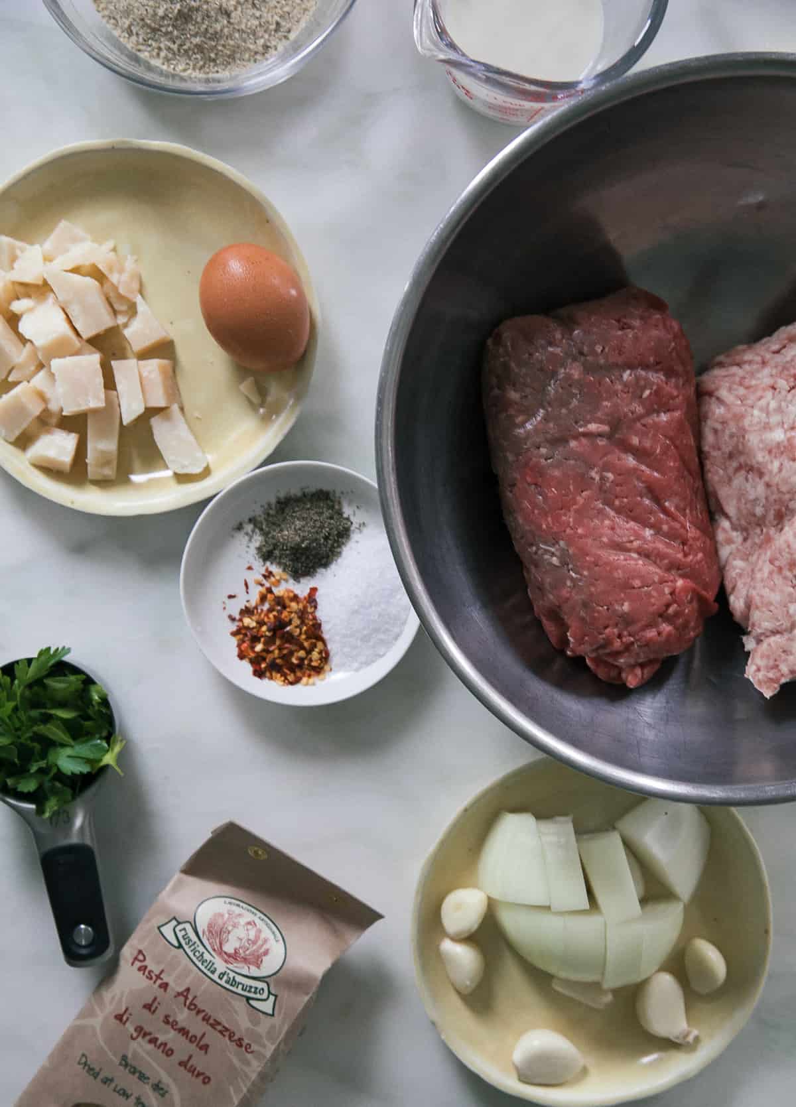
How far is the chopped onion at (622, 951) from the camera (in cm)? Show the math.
Edge pixels: (624, 920), (621, 987)
True span ≈ 2.9 cm
Span in pixels = √((624 − 621)² + (987 − 920)²) = 67 px
Focal length ≈ 1290 px
Depth = focal length × true span ÷ span in pixels = 1290 × 2.9 ÷ 67 = 55.8 cm
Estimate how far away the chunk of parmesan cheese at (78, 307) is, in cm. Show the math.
Edge pixels: (51, 265), (95, 337)
True span ≈ 3.6 cm
Span in pixels = √((95 − 51)² + (337 − 265)²) = 84 px
Depth = focal length × true span ÷ span in pixels = 1290 × 3.6 ÷ 84 = 55.3 cm
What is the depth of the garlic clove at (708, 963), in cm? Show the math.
Edge pixels: (702, 939), (702, 995)
True span ≈ 2.5 cm
Span in pixels = 995 − 939 = 56 px
Depth = focal length × true span ÷ span in pixels = 1290 × 2.5 ÷ 56 = 57.6 cm
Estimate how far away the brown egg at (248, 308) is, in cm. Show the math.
Edge pixels: (256, 245), (257, 373)
True span ≈ 5.3 cm
Span in pixels = √((257 − 256)² + (373 − 245)²) = 128 px
Depth = focal length × true span ÷ span in pixels = 1290 × 5.3 ÷ 128 = 53.4 cm
